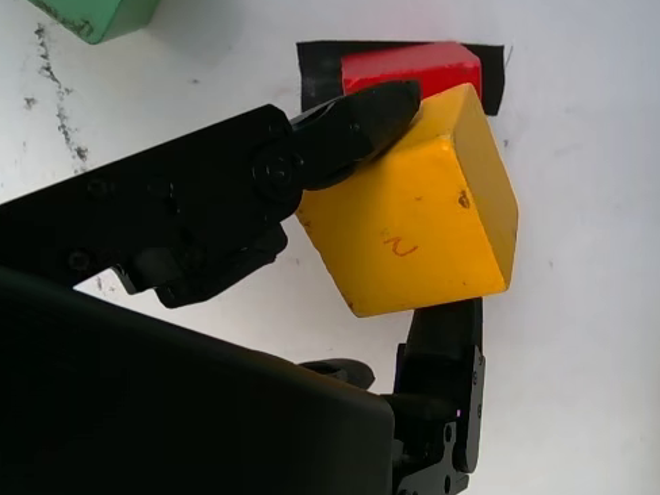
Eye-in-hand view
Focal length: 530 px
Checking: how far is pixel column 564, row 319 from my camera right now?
29.0 cm.
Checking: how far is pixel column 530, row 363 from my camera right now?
30.6 cm.
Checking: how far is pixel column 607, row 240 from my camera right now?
26.5 cm.
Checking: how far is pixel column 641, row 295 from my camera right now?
28.1 cm.
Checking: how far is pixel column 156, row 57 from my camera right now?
22.7 cm.
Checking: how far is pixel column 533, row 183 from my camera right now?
25.1 cm.
